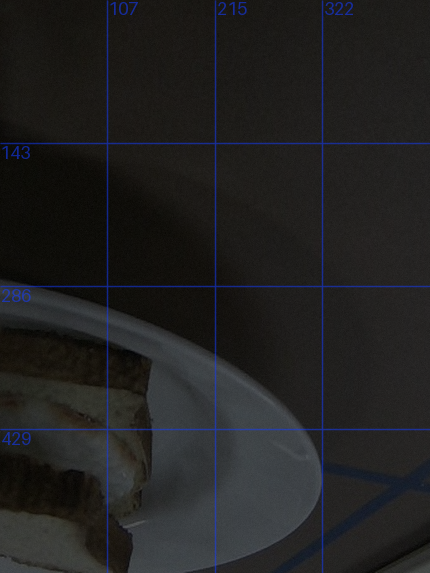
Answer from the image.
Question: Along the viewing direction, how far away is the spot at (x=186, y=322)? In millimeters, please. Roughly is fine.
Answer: 203 millimetres

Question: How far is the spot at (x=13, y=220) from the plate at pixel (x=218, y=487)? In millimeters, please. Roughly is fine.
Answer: 143 millimetres

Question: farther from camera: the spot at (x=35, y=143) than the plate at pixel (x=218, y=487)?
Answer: no

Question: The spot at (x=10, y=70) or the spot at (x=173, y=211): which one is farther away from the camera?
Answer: the spot at (x=173, y=211)

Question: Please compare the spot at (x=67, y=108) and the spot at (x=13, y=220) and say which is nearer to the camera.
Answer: the spot at (x=67, y=108)

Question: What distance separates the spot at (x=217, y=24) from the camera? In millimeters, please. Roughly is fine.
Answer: 128 millimetres

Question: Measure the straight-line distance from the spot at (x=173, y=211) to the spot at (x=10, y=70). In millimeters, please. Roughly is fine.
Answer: 54 millimetres

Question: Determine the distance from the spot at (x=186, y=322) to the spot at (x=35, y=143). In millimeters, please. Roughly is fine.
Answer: 79 millimetres

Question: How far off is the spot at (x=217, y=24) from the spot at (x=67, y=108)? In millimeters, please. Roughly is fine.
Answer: 43 millimetres

